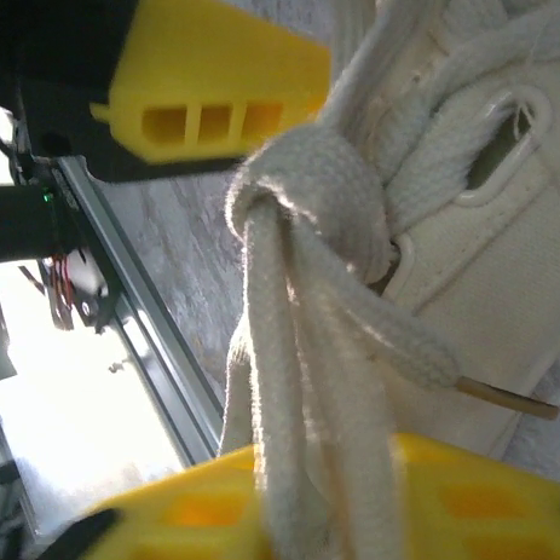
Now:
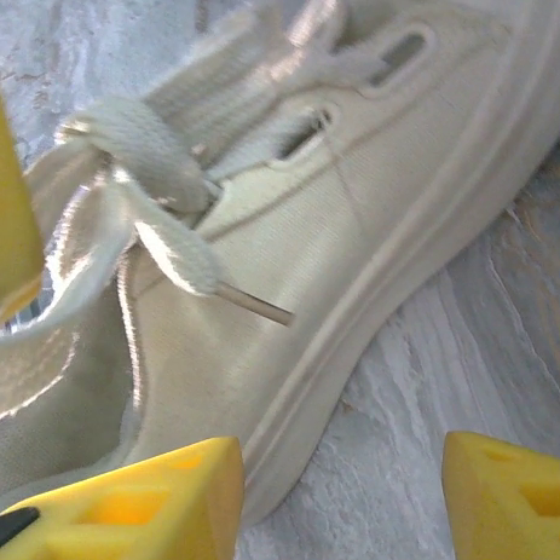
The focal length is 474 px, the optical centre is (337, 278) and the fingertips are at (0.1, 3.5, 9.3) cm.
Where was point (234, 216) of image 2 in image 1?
[428, 286]
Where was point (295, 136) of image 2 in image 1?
[484, 148]
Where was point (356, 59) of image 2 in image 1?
out of view
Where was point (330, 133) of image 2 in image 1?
[538, 136]
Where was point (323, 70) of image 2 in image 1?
[514, 40]
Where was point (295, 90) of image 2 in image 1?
[471, 78]
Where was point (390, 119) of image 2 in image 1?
out of view
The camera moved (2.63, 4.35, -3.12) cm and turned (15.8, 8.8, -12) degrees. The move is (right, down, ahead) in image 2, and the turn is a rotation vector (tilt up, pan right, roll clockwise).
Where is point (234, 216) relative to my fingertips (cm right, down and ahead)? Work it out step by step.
In image 1: (428, 286)
Lens distortion: small
Corrected for the turn = (428, 286) rotated by (-15.8, -8.8, 12) degrees = (339, 431)
Parallax in y = 431 - 216 = 215 px
Pixels from centre = 431 - 278 = 153 px
Depth = (focal length * move down - pixels from centre * move ahead) / parallax = (474 * 4.35 - 153 * (-3.12)) / 215 = (2061.9 - (-477.36)) / 215 = 2539.26 / 215 = 11.8 cm
Right of the camera = (x - centre x) * depth / focal length = (234 - 337) * 11.8 / 474 = -2.6 cm
Down from the camera = (y - centre y) * depth / focal length = (216 - 278) * 11.8 / 474 = -1.5 cm
From the fingertips = (right, down, depth) - fingertips = (-2.6, -1.5, 11.8) - (0.1, 3.5, 9.3) = (-2.7, -5.0, 2.5) cm
If I closed now, would that point be between the fingertips? no
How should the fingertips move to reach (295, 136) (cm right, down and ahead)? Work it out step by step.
In image 1: (484, 148)
Lens distortion: small
Corrected for the turn = (484, 148) rotated by (-15.8, -8.8, 12) degrees = (413, 307)
Parallax in y = 307 - 136 = 171 px
Pixels from centre = 307 - 278 = 29 px
Depth = (focal length * move down - pixels from centre * move ahead) / parallax = (474 * 4.35 - 29 * (-3.12)) / 171 = (2061.9 - (-90.48)) / 171 = 2152.38 / 171 = 12.6 cm
Right of the camera = (x - centre x) * depth / focal length = (295 - 337) * 12.6 / 474 = -1.1 cm
Down from the camera = (y - centre y) * depth / focal length = (136 - 278) * 12.6 / 474 = -3.8 cm
From the fingertips = (right, down, depth) - fingertips = (-1.1, -3.8, 12.6) - (0.1, 3.5, 9.3) = (-1.2, -7.3, 3.3) cm
If I closed now, would that point be between the fingertips? no
